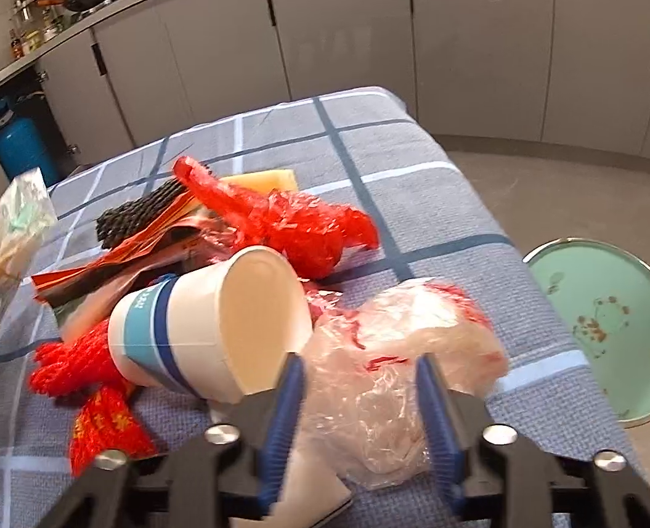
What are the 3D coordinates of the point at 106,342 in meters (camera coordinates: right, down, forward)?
(-0.117, 0.041, 0.175)

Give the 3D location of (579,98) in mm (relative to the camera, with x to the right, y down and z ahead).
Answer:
(782, -528, 910)

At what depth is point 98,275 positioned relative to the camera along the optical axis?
0.773ft

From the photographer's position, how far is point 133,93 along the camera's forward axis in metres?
1.318

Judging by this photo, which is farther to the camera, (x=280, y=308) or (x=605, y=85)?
(x=605, y=85)

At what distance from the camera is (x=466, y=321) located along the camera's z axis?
139 mm

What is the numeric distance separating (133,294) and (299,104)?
378mm

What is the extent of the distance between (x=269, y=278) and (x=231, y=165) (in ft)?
0.843

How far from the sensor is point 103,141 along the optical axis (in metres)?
1.527

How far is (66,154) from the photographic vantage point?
1630 mm

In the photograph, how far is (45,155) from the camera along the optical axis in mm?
1512

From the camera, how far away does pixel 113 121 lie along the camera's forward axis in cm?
142.9

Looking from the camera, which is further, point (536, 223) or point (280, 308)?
point (536, 223)

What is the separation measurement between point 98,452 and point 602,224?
1.184m

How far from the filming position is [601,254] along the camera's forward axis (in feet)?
1.143

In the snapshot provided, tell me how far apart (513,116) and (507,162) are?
163mm

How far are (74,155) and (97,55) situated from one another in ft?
2.126

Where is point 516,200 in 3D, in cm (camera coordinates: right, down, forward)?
(55.9, -19.0, 100.7)

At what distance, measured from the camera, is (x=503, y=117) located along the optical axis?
1.058m

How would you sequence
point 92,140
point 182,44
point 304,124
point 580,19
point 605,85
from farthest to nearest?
point 92,140, point 182,44, point 605,85, point 580,19, point 304,124

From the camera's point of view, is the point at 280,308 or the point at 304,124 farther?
the point at 304,124

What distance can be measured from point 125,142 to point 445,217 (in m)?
1.676

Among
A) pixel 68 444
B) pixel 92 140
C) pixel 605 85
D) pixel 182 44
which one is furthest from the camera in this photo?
pixel 92 140
